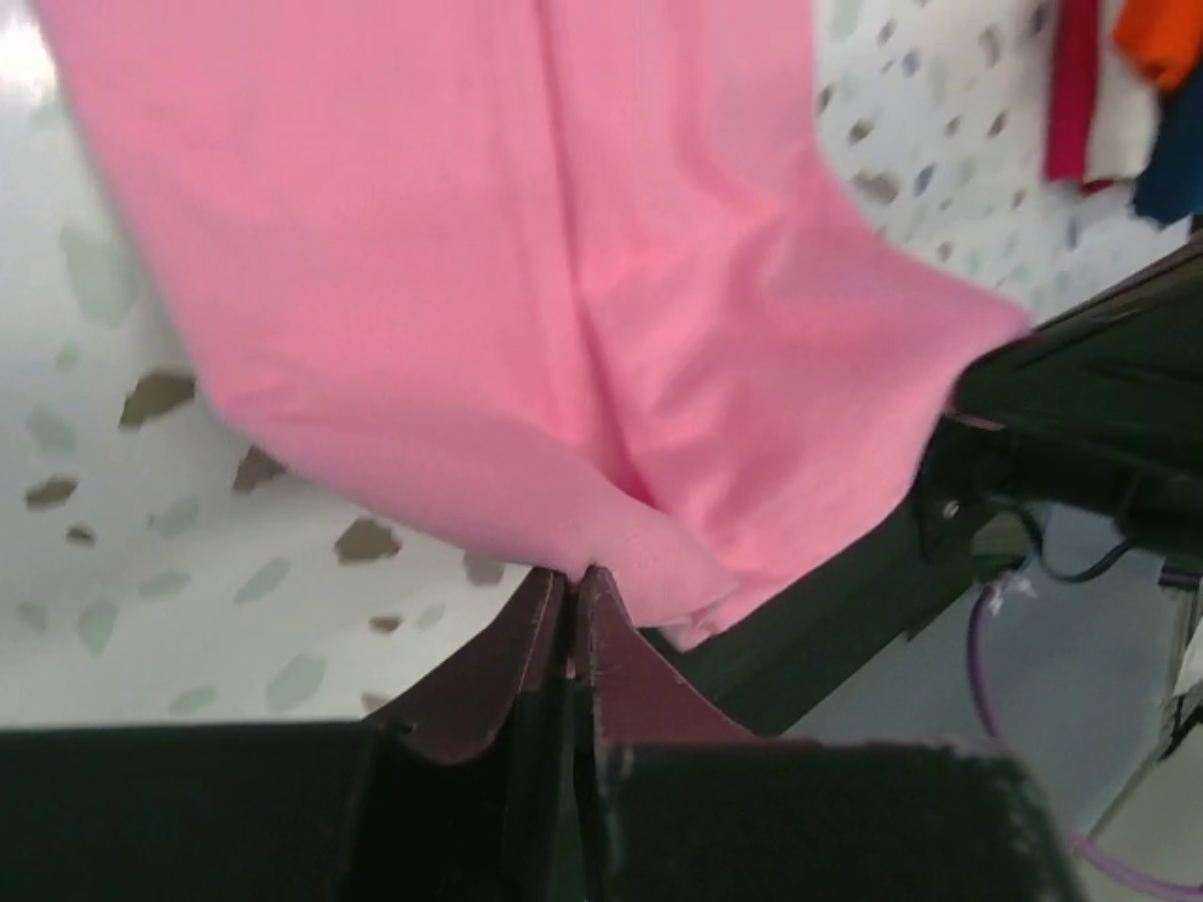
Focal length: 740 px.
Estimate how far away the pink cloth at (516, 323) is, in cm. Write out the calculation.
True size ≈ 22.3 cm
Opposite edges: (179, 323), (1023, 323)
Size in pixels = 1023 − 179 = 844 px
Depth = focal length × true size / size in pixels = 740 × 22.3 / 844 = 19.6 cm
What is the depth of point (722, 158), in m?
0.248
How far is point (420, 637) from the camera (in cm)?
23.8
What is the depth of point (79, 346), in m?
0.167
